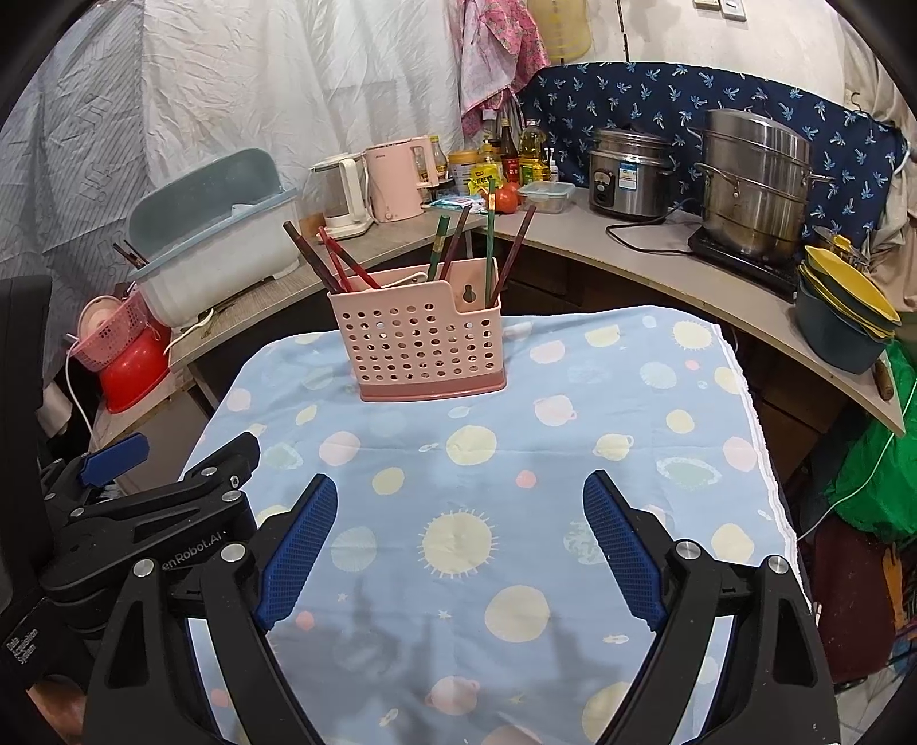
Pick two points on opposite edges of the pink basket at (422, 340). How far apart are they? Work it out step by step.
True span ≈ 18.0 cm
Edges: (346, 346), (500, 322)
Span in pixels = √((500 − 346)² + (346 − 322)²) = 156 px
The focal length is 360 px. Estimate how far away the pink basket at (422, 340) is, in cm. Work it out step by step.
Depth = focal length × true span ÷ span in pixels = 360 × 18.0 ÷ 156 = 41.5 cm
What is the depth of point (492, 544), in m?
0.291
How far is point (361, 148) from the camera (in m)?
0.898
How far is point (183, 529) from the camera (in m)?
0.078
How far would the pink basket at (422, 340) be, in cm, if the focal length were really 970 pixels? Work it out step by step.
Depth = focal length × true span ÷ span in pixels = 970 × 18.0 ÷ 156 = 111.9 cm
